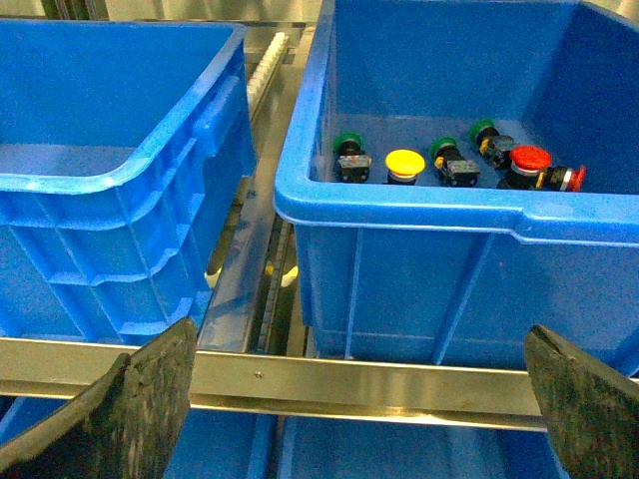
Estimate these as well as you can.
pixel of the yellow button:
404,163
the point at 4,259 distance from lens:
25 cm
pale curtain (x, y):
not in this picture
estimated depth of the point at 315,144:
24 cm
